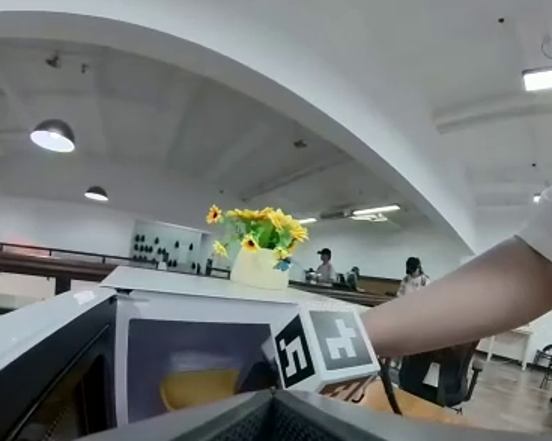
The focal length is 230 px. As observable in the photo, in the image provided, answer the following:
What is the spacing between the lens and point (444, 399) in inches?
36.39

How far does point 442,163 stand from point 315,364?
12.006 ft

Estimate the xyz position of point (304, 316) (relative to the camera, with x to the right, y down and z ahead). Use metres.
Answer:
(0.022, 0.073, 0.162)

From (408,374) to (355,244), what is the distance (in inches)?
186.94

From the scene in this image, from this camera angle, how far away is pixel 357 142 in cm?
167.5

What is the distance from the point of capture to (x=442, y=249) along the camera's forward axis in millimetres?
4609

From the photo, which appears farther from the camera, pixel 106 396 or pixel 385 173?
pixel 385 173

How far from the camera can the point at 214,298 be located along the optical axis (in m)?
0.23

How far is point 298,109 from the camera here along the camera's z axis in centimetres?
144.8

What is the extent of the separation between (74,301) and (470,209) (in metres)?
5.22

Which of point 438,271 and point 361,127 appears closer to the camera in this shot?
point 361,127

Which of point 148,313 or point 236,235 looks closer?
point 148,313

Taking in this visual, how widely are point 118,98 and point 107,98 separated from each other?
0.18 m

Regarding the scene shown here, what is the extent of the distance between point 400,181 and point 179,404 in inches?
92.81

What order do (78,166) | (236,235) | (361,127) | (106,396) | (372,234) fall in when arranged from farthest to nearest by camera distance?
(372,234) > (78,166) > (361,127) > (236,235) > (106,396)

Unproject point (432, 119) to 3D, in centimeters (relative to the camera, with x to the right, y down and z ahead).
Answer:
(207.5, -147.2, 276.6)

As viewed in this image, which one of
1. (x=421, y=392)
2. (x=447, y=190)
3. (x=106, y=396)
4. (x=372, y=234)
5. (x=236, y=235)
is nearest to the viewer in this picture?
(x=106, y=396)

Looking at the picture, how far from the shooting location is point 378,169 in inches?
77.48

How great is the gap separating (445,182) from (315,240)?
13.368ft

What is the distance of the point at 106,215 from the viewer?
184.93 inches

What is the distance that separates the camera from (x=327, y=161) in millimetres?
4222

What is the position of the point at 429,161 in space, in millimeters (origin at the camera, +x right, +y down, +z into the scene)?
(1822, -789, 2511)

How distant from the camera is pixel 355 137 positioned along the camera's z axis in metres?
1.63
